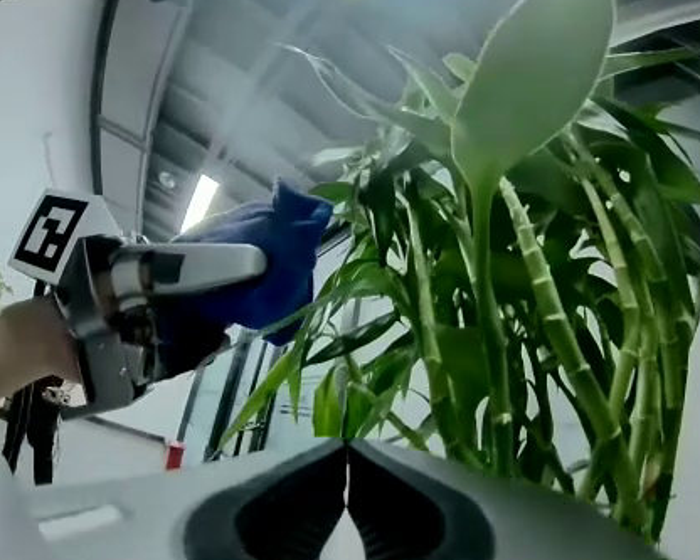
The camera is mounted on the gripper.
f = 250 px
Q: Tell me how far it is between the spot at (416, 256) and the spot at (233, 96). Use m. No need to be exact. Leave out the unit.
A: 2.48
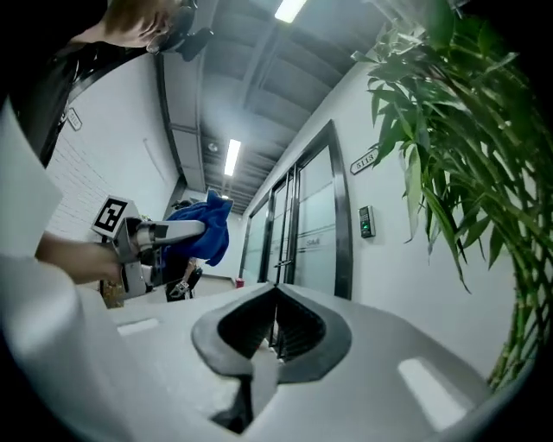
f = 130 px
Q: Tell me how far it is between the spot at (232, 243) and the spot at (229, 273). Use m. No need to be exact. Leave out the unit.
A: 1.07
